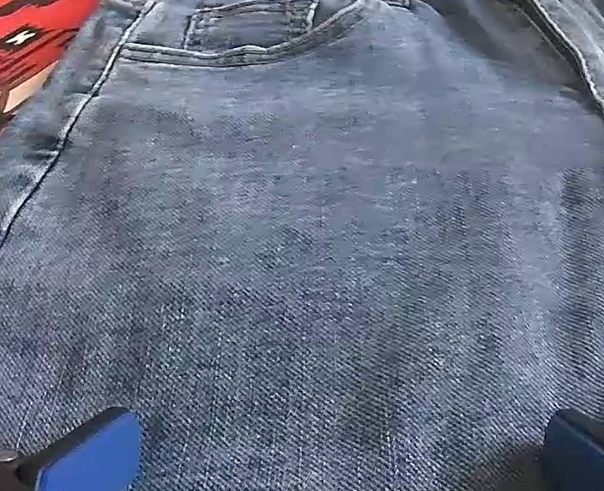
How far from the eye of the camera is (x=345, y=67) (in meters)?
0.250

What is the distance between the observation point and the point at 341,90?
24.1 cm

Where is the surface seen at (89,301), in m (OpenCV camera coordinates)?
(-0.063, 0.016, 0.182)

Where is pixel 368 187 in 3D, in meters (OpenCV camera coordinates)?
(0.022, -0.019, 0.207)

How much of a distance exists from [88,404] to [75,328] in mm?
25

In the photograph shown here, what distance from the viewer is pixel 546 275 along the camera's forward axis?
0.183 m

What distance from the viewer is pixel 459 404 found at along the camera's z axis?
0.157 metres

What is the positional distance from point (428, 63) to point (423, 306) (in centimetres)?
12.2

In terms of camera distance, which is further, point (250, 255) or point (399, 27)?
point (399, 27)

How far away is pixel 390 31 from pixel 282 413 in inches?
6.87

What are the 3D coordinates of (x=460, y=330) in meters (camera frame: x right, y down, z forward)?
(0.044, 0.023, 0.171)

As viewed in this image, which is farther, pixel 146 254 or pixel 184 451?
pixel 146 254

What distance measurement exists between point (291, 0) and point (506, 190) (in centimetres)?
14.5

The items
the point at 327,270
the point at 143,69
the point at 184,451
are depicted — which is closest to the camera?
the point at 184,451

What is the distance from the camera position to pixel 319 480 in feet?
0.472

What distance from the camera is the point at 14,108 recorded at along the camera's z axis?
262 mm

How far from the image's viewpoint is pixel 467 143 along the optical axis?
220 mm

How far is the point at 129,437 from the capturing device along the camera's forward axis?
0.140 m

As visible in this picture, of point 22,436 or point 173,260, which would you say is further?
point 173,260

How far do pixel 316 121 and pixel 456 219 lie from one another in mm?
64

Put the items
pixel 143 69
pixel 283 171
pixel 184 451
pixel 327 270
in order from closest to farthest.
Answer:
pixel 184 451, pixel 327 270, pixel 283 171, pixel 143 69

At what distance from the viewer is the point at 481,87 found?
0.800 feet

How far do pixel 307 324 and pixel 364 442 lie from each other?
0.038 meters
